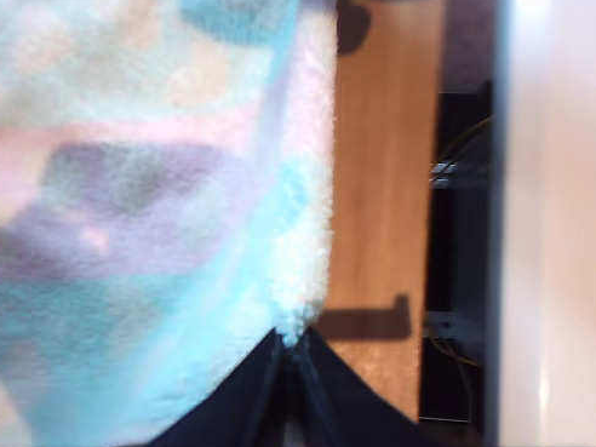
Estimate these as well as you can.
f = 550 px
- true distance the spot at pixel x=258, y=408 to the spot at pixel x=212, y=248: 6 inches
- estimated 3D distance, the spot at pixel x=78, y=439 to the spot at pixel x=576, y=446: 9 inches
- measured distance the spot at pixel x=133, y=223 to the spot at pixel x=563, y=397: 8 inches
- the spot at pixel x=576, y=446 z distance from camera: 10 inches
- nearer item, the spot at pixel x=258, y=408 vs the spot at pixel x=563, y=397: the spot at pixel x=258, y=408
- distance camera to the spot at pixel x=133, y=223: 10 inches
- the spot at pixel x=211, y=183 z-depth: 10 inches
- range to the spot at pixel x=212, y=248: 10 inches
